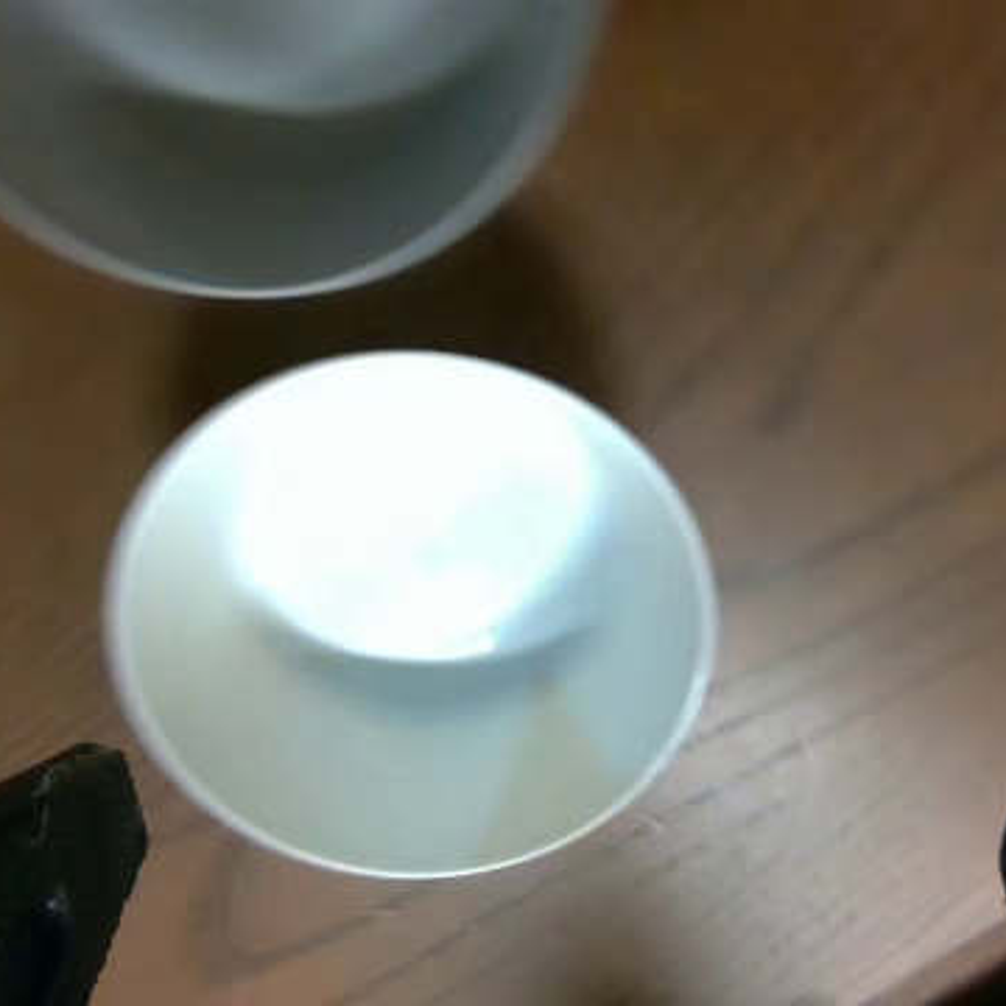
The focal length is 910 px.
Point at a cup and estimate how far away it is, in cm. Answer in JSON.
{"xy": [409, 616], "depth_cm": 22.9}
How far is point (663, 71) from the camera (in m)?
0.19
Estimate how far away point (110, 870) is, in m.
0.09
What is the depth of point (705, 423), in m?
0.22
